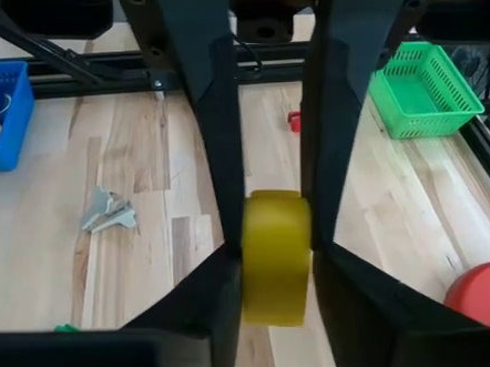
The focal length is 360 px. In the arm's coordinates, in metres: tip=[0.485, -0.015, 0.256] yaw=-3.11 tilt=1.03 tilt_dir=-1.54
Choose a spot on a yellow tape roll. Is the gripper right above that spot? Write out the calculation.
Yellow tape roll: at (275, 256)
Where the gripper would land: (283, 251)
Gap right in the picture ≈ -0.003 m
Gap up in the picture ≈ -0.010 m
Picture right, in the arm's axes = (cos(yaw), sin(yaw)) = (cos(-3.11), sin(-3.11)) = (-1.000, -0.032)
Picture up, in the arm's axes = (-sin(yaw), cos(yaw)) = (0.032, -1.000)
Move = gap right × picture right + gap up × picture up = -0.003 × (-1.000, -0.032) + (-0.010) × (0.032, -1.000) = (0.003, 0.010) m
New position = tip + move = (0.485, -0.015) + (0.003, 0.010) = (0.488, -0.005) m
Length of the move = √(0.003² + 0.010²) = 0.010 m
Lined up (within 0.02 m)? 0.010 < 0.02, so yes
